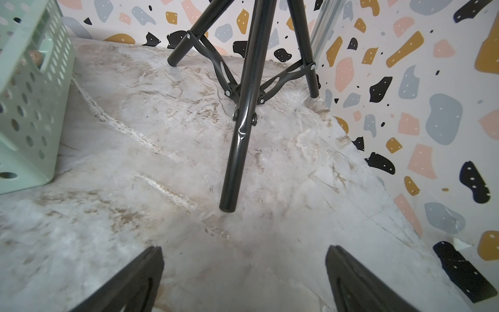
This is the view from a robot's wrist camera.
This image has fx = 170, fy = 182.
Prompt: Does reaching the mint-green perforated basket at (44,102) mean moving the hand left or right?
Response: With respect to the fingers, the mint-green perforated basket at (44,102) is located on the left.

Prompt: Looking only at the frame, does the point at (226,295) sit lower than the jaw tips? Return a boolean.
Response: True.

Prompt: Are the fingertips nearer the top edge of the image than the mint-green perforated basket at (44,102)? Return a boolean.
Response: False.

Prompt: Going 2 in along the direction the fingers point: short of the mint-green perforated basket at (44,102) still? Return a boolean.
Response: True

